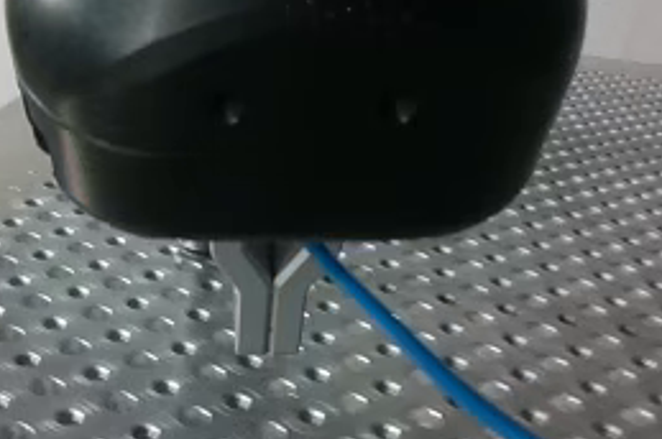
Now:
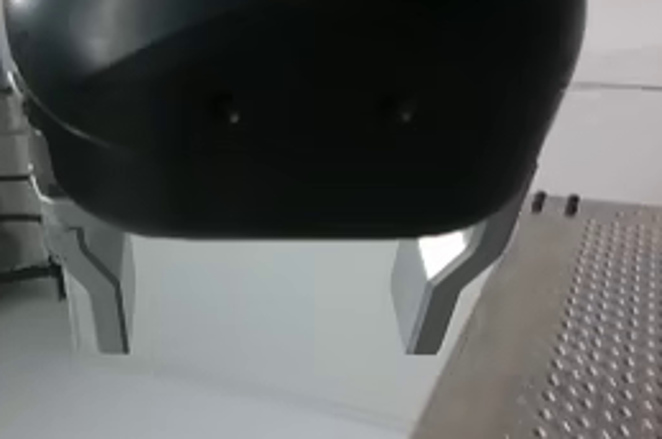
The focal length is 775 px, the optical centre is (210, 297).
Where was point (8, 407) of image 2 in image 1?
out of view
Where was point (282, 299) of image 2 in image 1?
out of view
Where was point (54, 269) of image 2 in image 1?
out of view
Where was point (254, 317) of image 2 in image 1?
out of view
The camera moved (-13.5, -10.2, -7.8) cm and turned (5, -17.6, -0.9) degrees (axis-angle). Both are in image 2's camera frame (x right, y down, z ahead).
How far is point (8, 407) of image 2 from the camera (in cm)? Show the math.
In image 1: out of view, so can't triangulate
Estimated depth ≈ 167.4 cm
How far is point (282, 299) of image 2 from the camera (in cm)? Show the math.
In image 1: out of view, so can't triangulate
Estimated depth ≈ 153.8 cm
